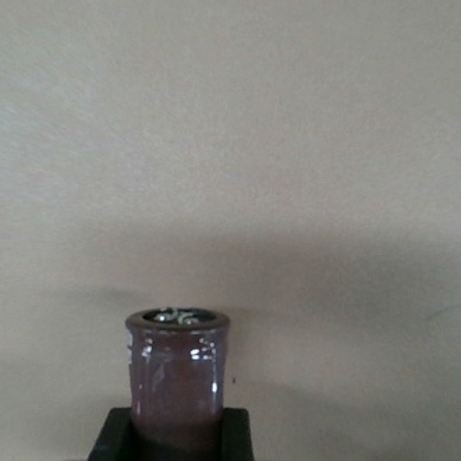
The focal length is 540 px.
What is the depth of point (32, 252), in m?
0.196
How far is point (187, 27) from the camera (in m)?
0.190
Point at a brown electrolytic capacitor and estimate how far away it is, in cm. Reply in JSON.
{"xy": [176, 343], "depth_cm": 14.1}
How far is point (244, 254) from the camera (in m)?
0.195
